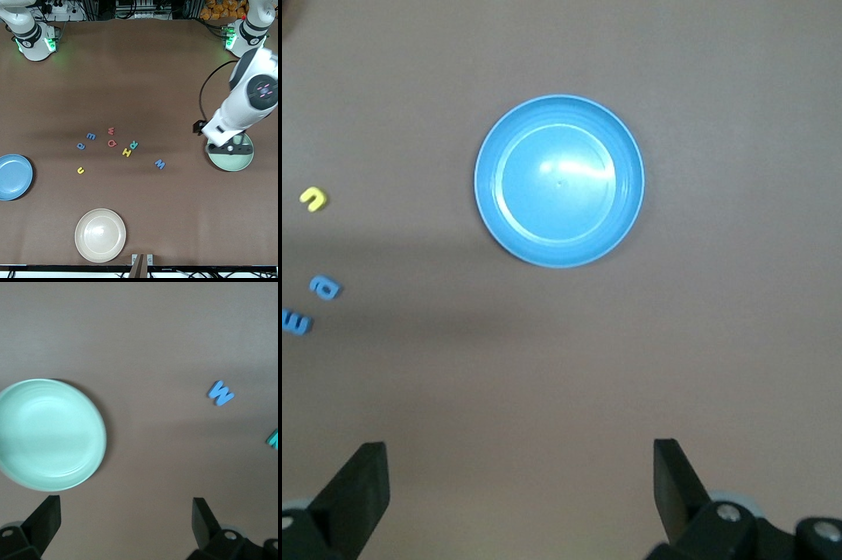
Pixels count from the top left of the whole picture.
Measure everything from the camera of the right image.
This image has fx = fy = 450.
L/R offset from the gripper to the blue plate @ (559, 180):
2.5cm right
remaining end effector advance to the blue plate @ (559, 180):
39.7cm
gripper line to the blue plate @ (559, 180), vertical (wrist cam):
13.7cm up
